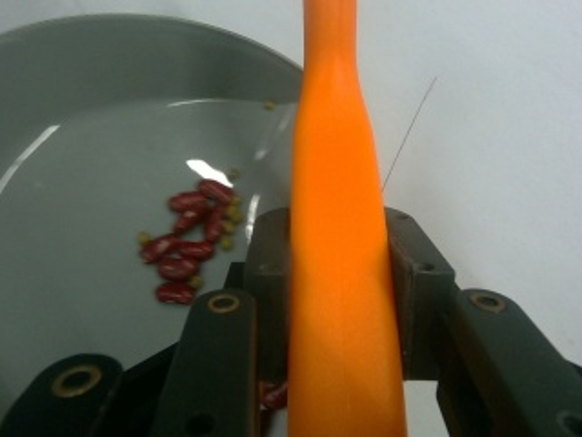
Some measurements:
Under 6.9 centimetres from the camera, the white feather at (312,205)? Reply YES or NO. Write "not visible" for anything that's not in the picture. not visible
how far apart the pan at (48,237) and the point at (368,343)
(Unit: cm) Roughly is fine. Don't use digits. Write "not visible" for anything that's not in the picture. Fourteen centimetres
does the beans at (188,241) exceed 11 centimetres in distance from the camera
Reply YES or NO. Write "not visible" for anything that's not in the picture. YES
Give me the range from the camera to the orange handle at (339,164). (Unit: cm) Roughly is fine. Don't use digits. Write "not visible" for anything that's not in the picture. Ten centimetres
